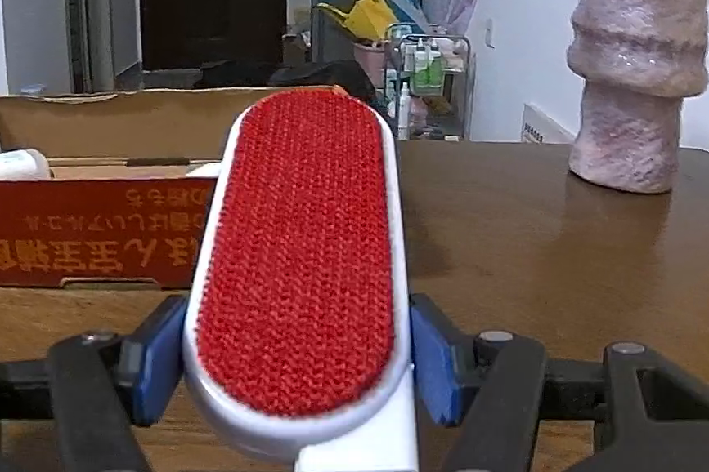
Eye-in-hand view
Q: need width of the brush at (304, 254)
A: Roughly 4.9 cm.
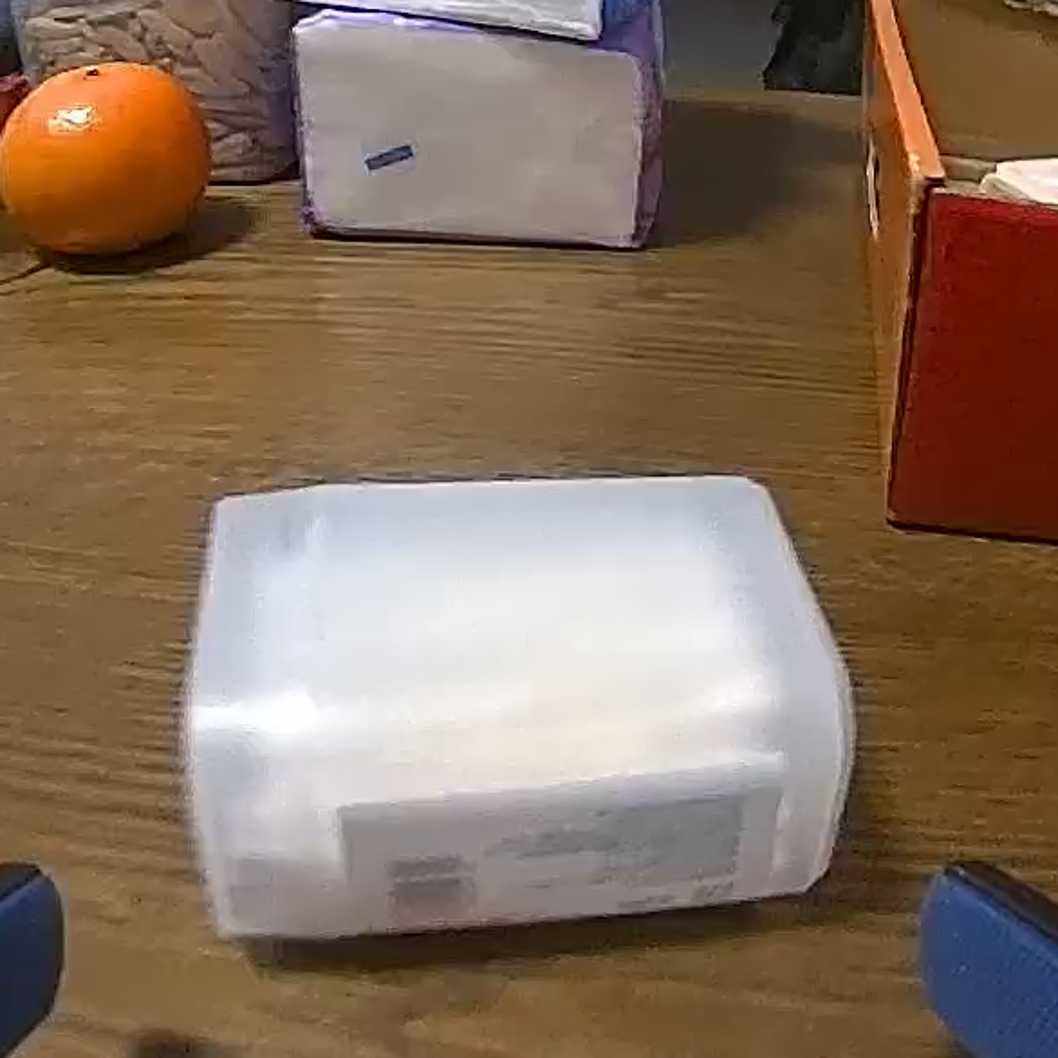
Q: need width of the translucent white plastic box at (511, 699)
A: Roughly 8.3 cm.
